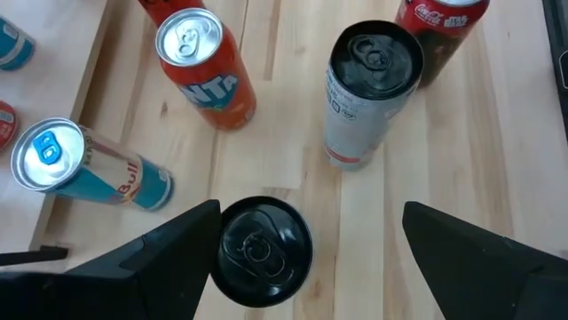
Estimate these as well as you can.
If this photo were printed on clear film and viewed from the front, would the blue can near (69, 164) be on the left or right of the black-topped can near (375, 66)?
Answer:
Left
A tool is carried from the blue can near (69, 164) straight over to the black-topped can near (375, 66). Does it head left or right in the picture?
Answer:
Right
Reading the image line by line, starting at the top like a page of text, which of the blue can near (69, 164) or the black-topped can near (375, 66) comes later?
Answer:
The blue can
